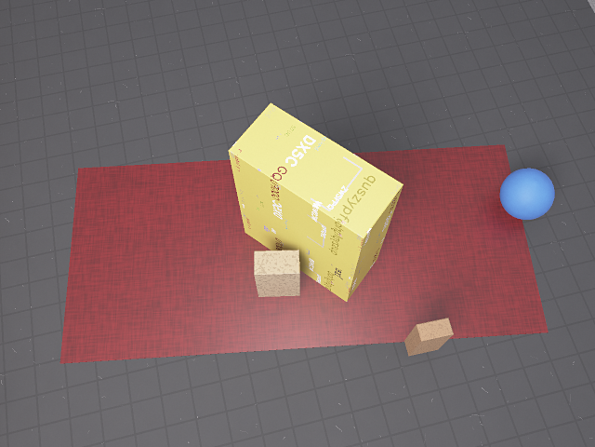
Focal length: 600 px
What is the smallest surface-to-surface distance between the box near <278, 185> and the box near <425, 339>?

~0.072 meters

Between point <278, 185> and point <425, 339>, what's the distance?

~0.200 meters

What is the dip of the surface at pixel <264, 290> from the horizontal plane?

~90 degrees

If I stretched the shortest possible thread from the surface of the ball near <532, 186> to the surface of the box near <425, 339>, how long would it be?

~0.158 meters

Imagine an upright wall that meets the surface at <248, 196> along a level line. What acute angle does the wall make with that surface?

~0 degrees

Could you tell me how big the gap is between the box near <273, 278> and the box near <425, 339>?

~0.119 meters

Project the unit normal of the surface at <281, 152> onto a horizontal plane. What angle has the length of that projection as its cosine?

~90 degrees

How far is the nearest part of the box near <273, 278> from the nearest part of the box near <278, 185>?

~0.005 meters

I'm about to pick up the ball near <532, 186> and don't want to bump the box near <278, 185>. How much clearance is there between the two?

~0.150 meters

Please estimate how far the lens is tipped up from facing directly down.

~24 degrees

